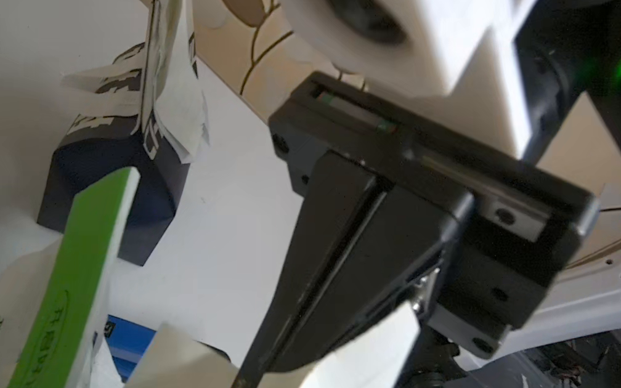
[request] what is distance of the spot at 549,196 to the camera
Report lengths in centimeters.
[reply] 13.4
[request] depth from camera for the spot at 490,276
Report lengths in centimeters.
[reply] 15.5
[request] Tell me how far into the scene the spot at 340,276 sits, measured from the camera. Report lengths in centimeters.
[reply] 13.1
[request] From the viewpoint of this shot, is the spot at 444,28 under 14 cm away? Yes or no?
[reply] yes
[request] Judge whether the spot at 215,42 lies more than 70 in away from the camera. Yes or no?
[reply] no
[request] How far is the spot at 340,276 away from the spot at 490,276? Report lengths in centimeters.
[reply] 6.4
